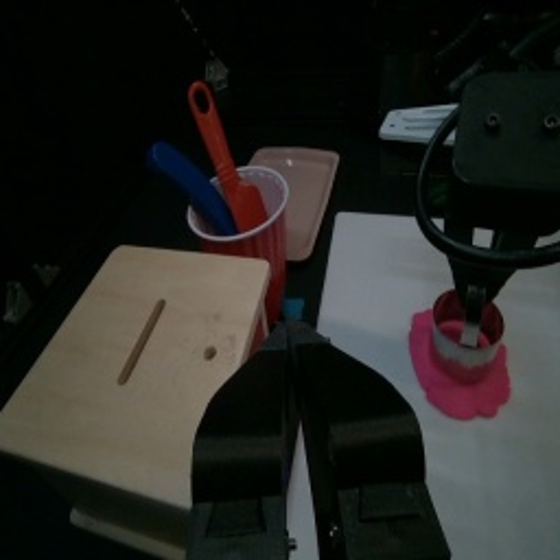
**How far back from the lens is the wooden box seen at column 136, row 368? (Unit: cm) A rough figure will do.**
around 22 cm

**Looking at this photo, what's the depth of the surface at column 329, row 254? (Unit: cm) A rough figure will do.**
around 43 cm

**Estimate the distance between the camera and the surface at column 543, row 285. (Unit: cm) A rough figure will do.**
around 36 cm

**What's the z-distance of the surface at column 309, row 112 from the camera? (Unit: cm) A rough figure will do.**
around 68 cm

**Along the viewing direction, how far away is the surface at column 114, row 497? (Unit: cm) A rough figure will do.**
around 19 cm

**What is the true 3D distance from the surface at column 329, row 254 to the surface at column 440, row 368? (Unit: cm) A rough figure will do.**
around 17 cm

